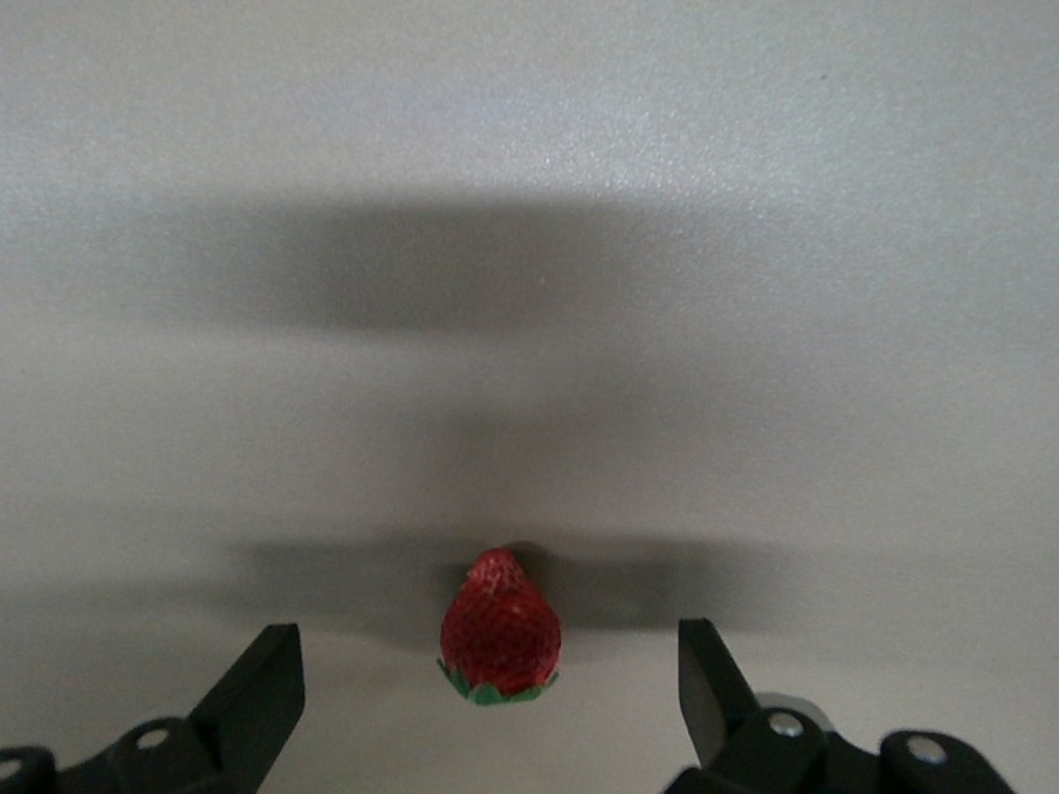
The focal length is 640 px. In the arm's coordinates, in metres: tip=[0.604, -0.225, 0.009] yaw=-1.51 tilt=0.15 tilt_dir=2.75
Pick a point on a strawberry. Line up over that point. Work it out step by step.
Strawberry: at (502, 640)
Where the gripper would land: (491, 632)
Error right in the image ≈ 0.003 m
Error up in the image ≈ 0.002 m
Image right, in the arm's axes = (cos(yaw), sin(yaw)) = (cos(-1.51), sin(-1.51)) = (0.061, -0.998)
Image up, in the arm's axes = (-sin(yaw), cos(yaw)) = (0.998, 0.061)
Move = error right × image right + error up × image up = 0.003 × (0.061, -0.998) + 0.002 × (0.998, 0.061) = (0.002, -0.003) m
New position = tip + move = (0.604, -0.225) + (0.002, -0.003) = (0.606, -0.228) m
Distance to move = √(0.002² + (-0.003)²) = 0.004 m
Already lined up (within 0.02 m)? 0.004 < 0.02, so yes
